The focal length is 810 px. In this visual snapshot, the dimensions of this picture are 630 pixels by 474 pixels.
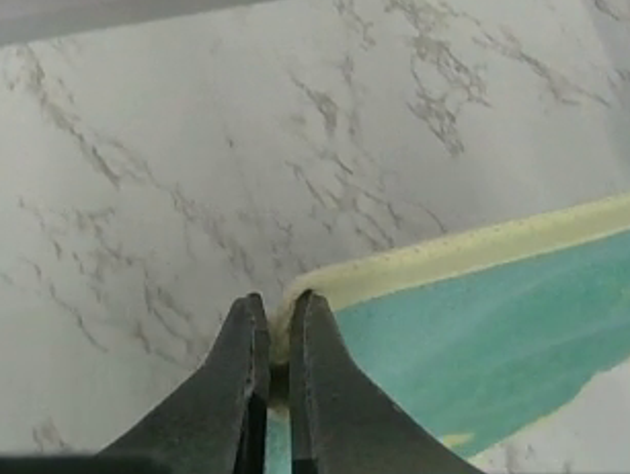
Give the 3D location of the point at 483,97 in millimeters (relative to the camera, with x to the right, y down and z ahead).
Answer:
(119, -99, 570)

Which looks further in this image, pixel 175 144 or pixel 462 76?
pixel 462 76

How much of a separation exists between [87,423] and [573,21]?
45.9cm

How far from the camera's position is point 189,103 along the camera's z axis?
0.497 m

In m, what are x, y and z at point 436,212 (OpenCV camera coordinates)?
(0.079, -0.016, 0.530)

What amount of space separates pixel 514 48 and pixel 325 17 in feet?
0.481

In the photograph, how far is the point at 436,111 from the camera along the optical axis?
21.82 inches

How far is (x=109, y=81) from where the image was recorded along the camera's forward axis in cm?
48.5

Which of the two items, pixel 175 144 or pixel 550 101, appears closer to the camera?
pixel 175 144

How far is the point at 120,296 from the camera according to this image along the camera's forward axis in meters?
0.449

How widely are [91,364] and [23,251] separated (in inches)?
2.87

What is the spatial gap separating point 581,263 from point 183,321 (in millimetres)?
291

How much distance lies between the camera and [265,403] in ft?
0.315

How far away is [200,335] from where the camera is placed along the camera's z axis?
457mm

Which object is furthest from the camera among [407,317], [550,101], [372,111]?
[550,101]

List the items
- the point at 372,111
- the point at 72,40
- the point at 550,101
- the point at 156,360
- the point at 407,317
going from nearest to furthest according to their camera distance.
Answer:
1. the point at 407,317
2. the point at 156,360
3. the point at 72,40
4. the point at 372,111
5. the point at 550,101

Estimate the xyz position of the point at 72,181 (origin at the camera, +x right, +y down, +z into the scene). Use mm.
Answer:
(-140, -32, 459)

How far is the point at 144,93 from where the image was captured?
49.0cm

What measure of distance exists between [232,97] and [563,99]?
0.819ft

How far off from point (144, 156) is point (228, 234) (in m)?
0.069

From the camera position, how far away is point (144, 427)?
0.294 ft

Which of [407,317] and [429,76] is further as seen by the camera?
[429,76]

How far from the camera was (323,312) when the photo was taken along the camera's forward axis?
13.7 cm
